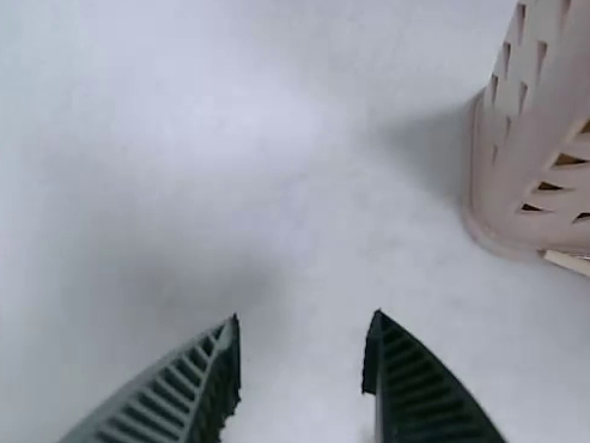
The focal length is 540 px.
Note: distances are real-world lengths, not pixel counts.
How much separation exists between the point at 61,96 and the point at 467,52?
17.0 cm

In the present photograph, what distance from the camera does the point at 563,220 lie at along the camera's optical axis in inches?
6.35

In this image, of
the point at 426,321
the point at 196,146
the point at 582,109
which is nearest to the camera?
the point at 582,109

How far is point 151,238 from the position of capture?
204mm

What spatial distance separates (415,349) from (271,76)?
144mm

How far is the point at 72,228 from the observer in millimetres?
208

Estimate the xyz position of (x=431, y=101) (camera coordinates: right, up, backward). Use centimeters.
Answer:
(5.3, 4.7, -21.3)

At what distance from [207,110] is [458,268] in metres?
0.12

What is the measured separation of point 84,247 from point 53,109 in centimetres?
6.7

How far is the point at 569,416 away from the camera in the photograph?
0.17 metres

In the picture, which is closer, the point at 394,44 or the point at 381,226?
the point at 381,226

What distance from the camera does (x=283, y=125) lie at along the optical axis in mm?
216

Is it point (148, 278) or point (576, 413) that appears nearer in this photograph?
point (576, 413)

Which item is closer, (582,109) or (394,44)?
(582,109)

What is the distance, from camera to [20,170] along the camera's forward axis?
220 millimetres

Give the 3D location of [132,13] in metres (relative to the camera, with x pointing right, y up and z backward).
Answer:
(-0.074, 0.094, -0.244)

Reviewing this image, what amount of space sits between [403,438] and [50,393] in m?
0.14

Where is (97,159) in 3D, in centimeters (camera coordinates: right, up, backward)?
(-8.1, 2.5, -21.8)

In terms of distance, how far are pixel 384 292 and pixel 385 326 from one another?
0.06 m

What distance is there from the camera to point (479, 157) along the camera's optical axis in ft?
0.62

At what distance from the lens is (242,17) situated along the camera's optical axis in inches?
9.32

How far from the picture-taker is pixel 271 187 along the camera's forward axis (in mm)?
207

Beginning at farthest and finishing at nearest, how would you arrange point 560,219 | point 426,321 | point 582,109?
1. point 426,321
2. point 560,219
3. point 582,109
